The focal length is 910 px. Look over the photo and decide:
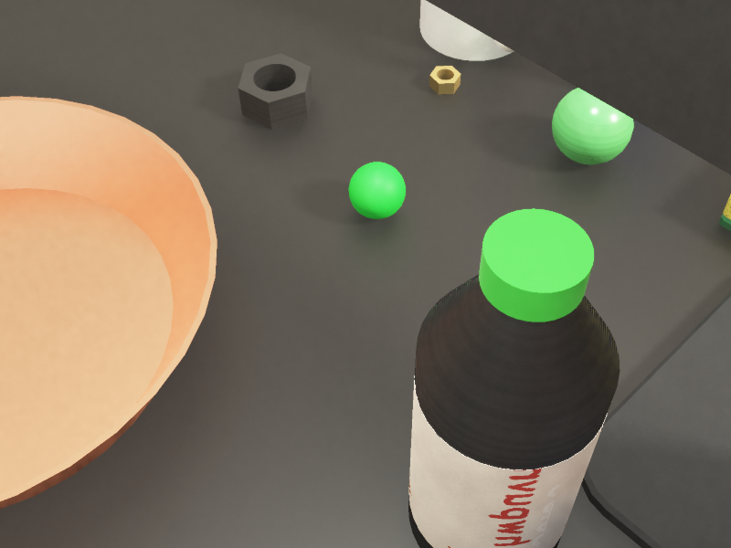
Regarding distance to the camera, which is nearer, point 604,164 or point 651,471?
point 651,471

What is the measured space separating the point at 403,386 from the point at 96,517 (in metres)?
0.143

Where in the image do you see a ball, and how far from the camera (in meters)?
(376, 190), 0.458 meters

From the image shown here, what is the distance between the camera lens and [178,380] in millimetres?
420

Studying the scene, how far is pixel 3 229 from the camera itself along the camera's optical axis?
0.475m

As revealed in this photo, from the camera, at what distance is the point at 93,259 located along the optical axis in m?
0.461

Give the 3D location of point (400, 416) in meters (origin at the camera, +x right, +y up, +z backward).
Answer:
(0.016, -0.063, -0.406)

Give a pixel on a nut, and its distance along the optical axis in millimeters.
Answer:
[444, 79], 551 millimeters

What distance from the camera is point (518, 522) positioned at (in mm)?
311

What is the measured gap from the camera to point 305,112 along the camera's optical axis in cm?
52.7

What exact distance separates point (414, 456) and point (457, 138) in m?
0.242

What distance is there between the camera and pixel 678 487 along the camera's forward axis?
37.2cm

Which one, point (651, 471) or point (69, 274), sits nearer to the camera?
point (651, 471)

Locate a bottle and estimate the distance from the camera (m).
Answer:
(510, 391), 0.262 m

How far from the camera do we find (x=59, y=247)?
46.7 cm

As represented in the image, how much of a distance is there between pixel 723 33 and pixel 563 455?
0.485ft

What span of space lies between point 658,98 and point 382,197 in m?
0.161

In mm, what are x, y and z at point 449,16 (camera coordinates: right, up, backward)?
(50, 153, -544)

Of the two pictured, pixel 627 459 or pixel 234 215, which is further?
pixel 234 215

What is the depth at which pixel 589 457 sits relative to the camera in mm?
302
